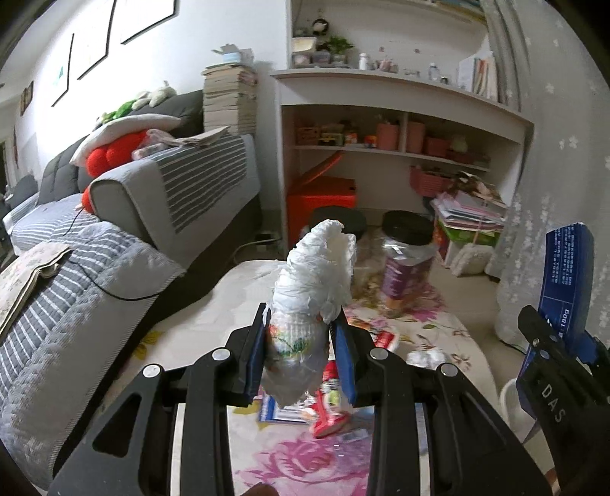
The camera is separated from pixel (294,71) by fifty-five centimetres.
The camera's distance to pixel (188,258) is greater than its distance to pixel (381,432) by fifty-nine centimetres.
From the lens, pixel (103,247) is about thirty-five centimetres away.
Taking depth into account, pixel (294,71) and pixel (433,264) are ninety-five centimetres apart.
